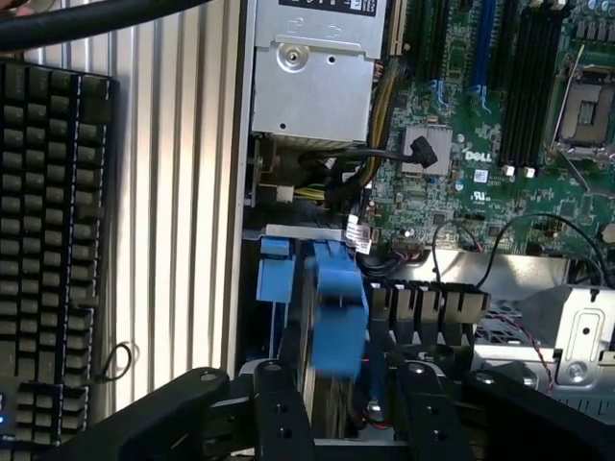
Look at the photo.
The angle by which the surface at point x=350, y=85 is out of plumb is 86°.
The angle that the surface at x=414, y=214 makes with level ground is 4°.
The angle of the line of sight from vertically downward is 9°.
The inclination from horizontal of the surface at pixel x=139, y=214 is 0°.
